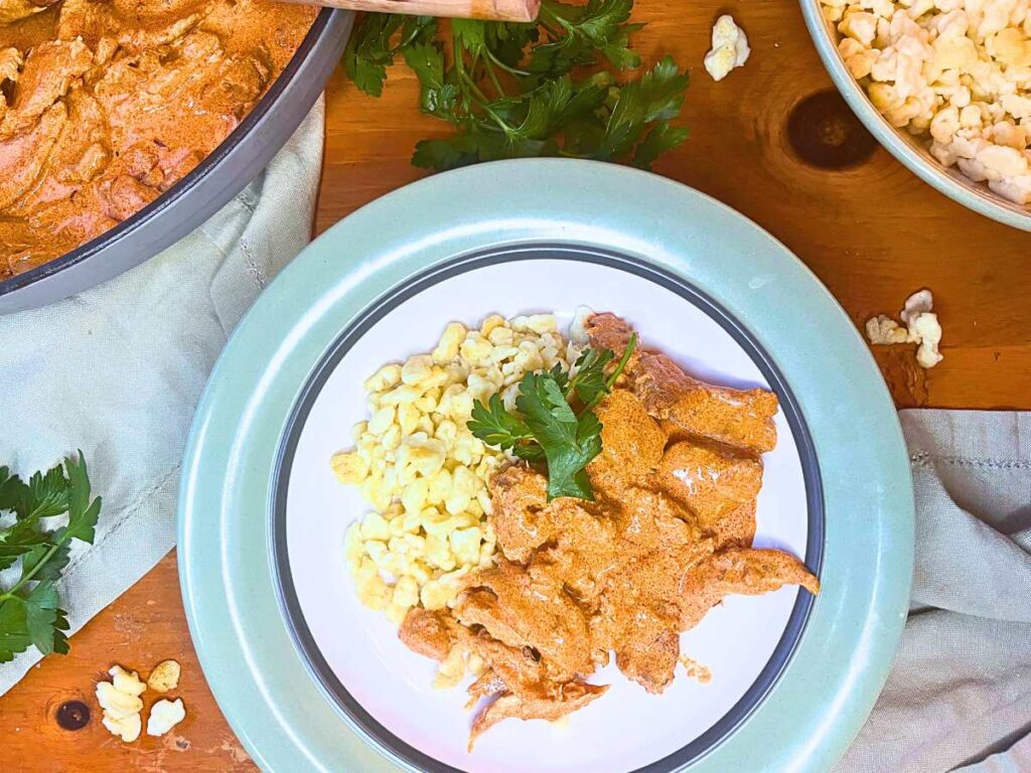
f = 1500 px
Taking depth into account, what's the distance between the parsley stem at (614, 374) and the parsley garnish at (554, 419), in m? Looks like 0.032 meters.
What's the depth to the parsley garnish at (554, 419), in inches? The camera is 19.4 inches from the parsley garnish at (554, 419).
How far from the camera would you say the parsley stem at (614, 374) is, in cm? I'd estimate 51.0 centimeters.
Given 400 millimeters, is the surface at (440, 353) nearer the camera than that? No
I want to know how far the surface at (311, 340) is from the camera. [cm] Looks like 52.7 centimeters.
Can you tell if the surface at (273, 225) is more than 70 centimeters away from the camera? No
